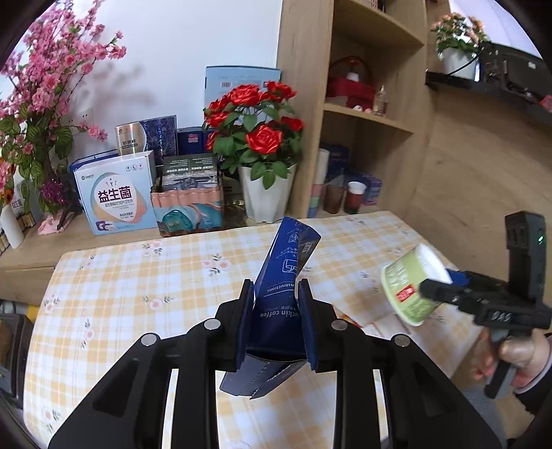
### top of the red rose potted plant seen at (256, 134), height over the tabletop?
0.368 m

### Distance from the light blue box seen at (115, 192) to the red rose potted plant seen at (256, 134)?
0.449 m

